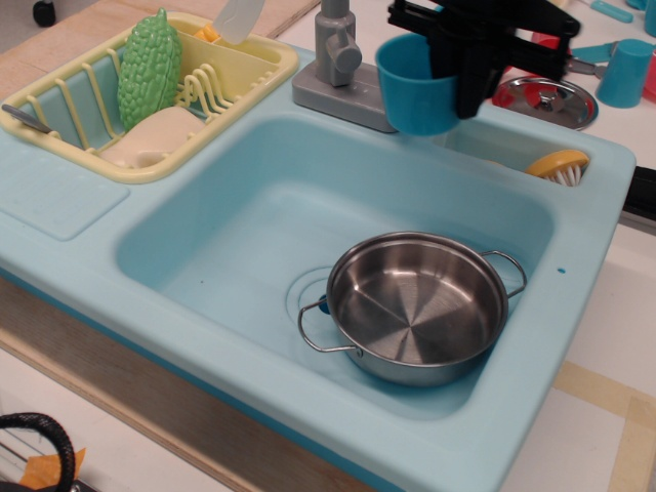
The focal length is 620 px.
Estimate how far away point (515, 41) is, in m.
0.313
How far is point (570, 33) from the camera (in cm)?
28.6
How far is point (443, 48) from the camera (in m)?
0.324
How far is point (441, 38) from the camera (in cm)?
32.0
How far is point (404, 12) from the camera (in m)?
0.336
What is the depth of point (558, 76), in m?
0.306
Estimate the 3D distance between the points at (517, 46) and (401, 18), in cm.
6.6
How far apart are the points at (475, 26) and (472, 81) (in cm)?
2.8
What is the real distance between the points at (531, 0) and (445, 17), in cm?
4.2
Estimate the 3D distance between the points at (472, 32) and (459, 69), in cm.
2.6
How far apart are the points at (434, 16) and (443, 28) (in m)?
0.016
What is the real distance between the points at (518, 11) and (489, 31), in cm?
1.7
